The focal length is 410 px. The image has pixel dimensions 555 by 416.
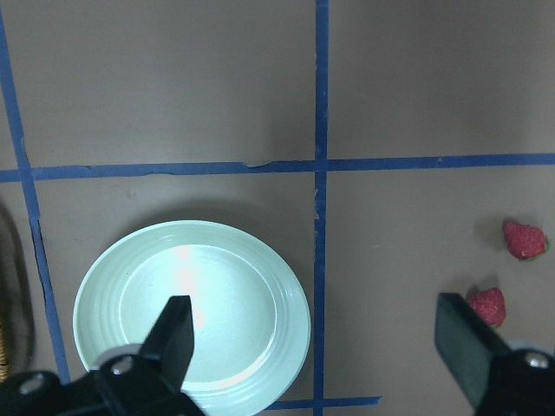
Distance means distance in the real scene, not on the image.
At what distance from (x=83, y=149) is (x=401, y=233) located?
273mm

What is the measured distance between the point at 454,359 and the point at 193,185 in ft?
0.824

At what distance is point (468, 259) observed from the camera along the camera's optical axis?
36.5 cm

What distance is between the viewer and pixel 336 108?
12.73 inches

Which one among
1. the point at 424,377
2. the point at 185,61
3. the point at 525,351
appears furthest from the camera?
the point at 424,377

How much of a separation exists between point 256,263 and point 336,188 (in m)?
0.093

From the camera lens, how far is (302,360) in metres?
0.356

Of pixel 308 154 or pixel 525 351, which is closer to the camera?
pixel 525 351

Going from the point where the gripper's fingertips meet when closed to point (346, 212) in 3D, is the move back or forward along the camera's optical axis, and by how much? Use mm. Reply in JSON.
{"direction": "forward", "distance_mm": 188}

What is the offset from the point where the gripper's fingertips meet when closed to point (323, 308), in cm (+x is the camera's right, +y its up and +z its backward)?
(2.4, -5.4, -21.1)

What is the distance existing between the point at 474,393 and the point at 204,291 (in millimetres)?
270

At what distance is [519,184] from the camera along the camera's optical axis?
34.9cm

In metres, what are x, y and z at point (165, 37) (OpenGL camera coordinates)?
(-0.089, 0.127, -0.303)

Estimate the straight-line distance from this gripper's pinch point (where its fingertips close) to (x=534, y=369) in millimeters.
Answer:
80

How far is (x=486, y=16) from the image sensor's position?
0.311 m

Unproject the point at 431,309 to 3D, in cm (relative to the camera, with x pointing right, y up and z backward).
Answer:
(13.7, -9.6, -37.7)

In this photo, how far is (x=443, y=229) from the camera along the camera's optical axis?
0.356m

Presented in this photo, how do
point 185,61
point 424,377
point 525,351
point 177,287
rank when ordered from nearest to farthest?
point 525,351, point 185,61, point 177,287, point 424,377

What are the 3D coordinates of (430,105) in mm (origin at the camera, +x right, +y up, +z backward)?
(118, 82, -326)

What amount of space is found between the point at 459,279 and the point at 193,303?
0.240 meters

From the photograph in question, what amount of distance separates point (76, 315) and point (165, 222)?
0.359 feet

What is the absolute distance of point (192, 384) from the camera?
0.374 m

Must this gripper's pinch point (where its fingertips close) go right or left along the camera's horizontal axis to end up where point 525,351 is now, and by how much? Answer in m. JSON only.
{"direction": "right", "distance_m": 0.051}

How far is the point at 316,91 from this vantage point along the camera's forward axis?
31.9 centimetres

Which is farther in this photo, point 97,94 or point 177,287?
point 177,287

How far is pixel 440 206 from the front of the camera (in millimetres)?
350
